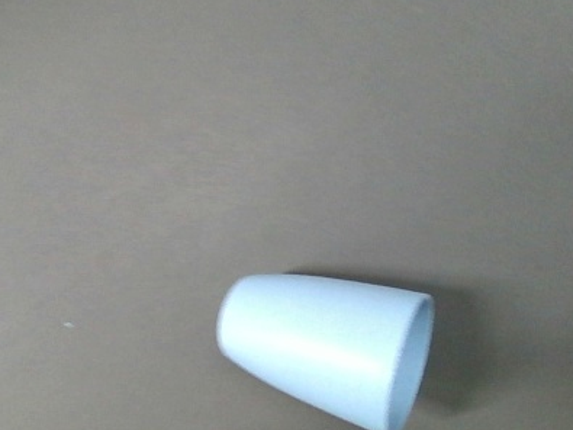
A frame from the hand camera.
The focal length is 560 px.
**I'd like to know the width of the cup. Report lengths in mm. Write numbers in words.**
sixty-eight millimetres

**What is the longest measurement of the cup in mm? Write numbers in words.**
one hundred twenty-two millimetres

